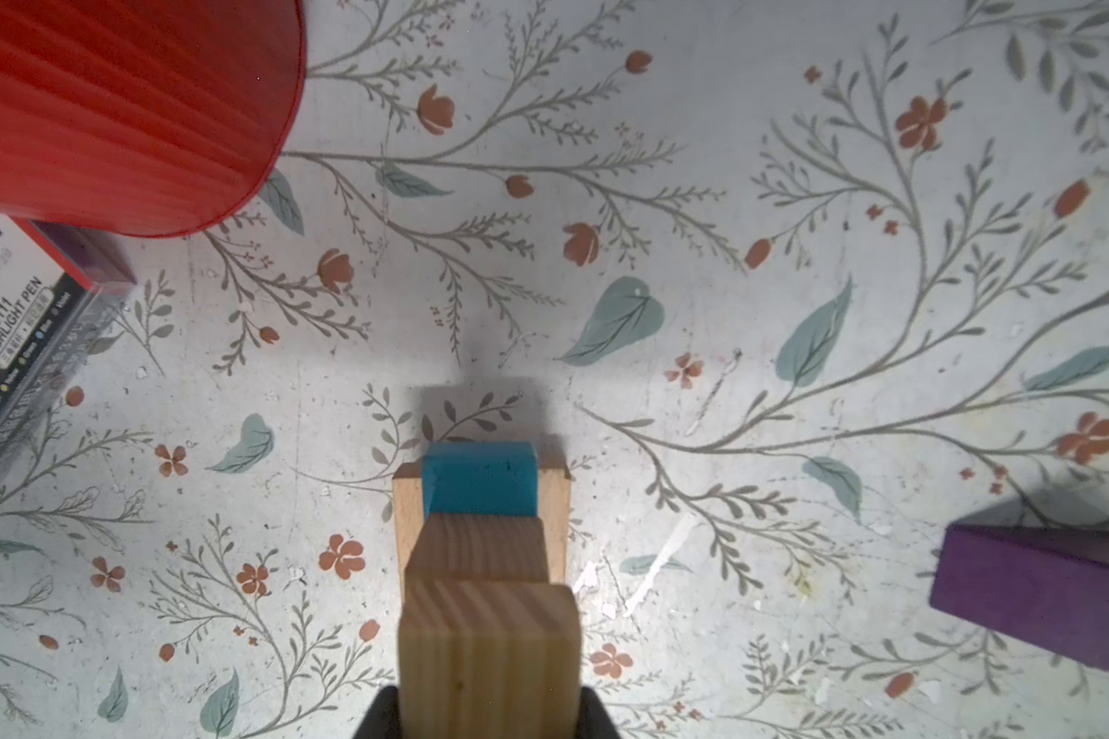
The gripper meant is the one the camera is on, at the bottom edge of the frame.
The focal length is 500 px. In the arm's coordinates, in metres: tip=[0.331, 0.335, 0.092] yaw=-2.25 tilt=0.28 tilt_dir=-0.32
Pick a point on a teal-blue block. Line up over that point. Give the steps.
Teal-blue block: at (502, 484)
Where the gripper would land: (484, 715)
Gap right in the picture ≈ 0.001 m
Gap up in the picture ≈ 0.032 m
Picture right, in the arm's axes = (cos(yaw), sin(yaw)) = (cos(-2.25), sin(-2.25)) = (-0.628, -0.778)
Picture up, in the arm's axes = (-sin(yaw), cos(yaw)) = (0.778, -0.628)
Move = gap right × picture right + gap up × picture up = 0.001 × (-0.628, -0.778) + 0.032 × (0.778, -0.628) = (0.024, -0.021) m
New position = tip + move = (0.331, 0.335) + (0.024, -0.021) = (0.355, 0.314) m
Length of the move = √(0.024² + (-0.021)²) = 0.032 m
Lined up to begin with (within 0.02 m)? 0.032 ≥ 0.02, so no
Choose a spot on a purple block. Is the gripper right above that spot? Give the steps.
Purple block: at (1054, 588)
Where the gripper would land: (484, 715)
Gap right in the picture ≈ 0.162 m
Gap up in the picture ≈ -0.003 m
Picture right, in the arm's axes = (cos(yaw), sin(yaw)) = (cos(-2.25), sin(-2.25)) = (-0.628, -0.778)
Picture up, in the arm's axes = (-sin(yaw), cos(yaw)) = (0.778, -0.628)
Move = gap right × picture right + gap up × picture up = 0.162 × (-0.628, -0.778) + (-0.003) × (0.778, -0.628) = (-0.104, -0.124) m
New position = tip + move = (0.331, 0.335) + (-0.104, -0.124) = (0.227, 0.211) m
Length of the move = √((-0.104)² + (-0.124)²) = 0.162 m
Lined up (within 0.02 m)? 0.162 ≥ 0.02, so no
